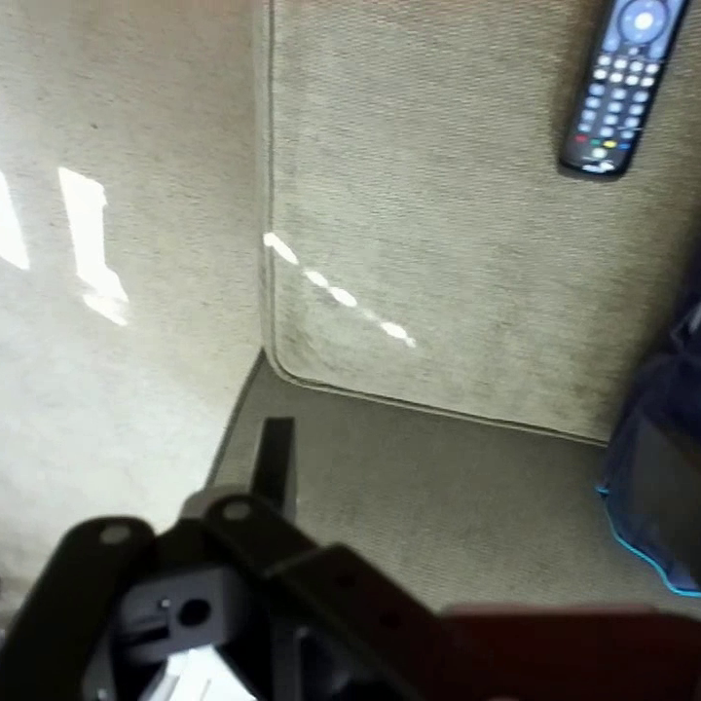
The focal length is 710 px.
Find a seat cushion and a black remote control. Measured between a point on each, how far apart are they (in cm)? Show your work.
Seat cushion: at (472, 274), depth ≈ 60.9 cm
Black remote control: at (637, 32), depth ≈ 44.6 cm
Gap across the image ≈ 15.0 cm
Depth gap = 60.9 − 44.6 = 16.3 cm
Straight-line distance = √(gap across the image² + depth gap²) = √(15.0² + 16.3²) = 22.2 cm
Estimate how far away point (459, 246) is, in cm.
59.6
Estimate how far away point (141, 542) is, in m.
0.108
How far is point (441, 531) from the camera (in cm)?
66.2
